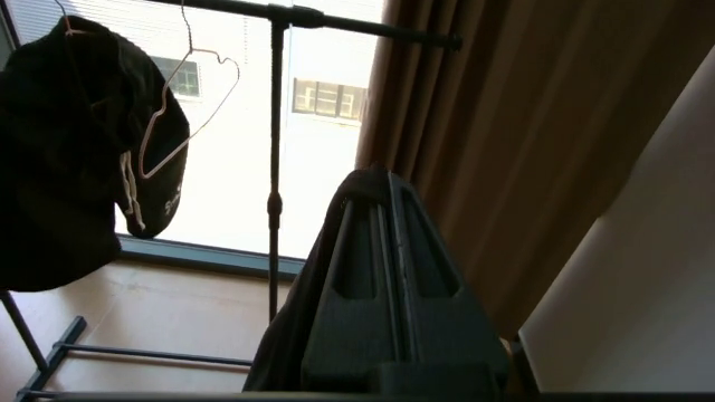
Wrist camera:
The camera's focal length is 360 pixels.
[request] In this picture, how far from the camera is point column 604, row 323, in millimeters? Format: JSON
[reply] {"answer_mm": 1098}
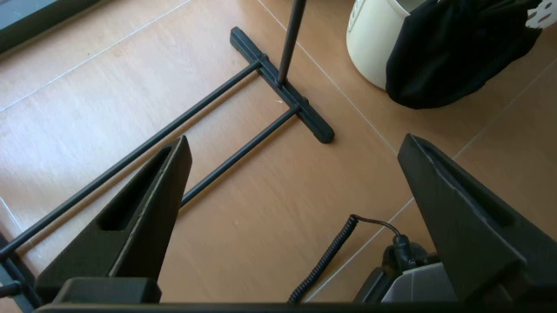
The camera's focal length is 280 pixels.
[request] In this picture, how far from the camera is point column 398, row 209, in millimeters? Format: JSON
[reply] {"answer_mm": 735}
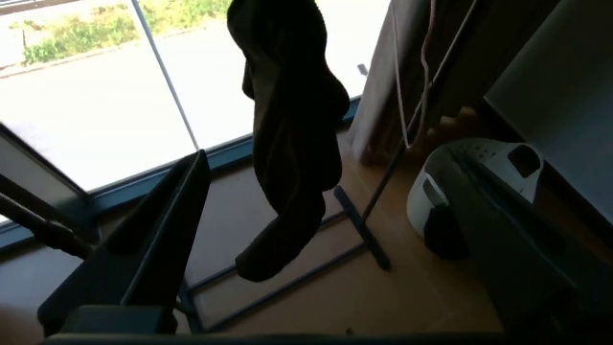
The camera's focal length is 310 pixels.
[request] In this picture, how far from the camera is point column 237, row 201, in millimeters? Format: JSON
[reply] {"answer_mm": 1374}
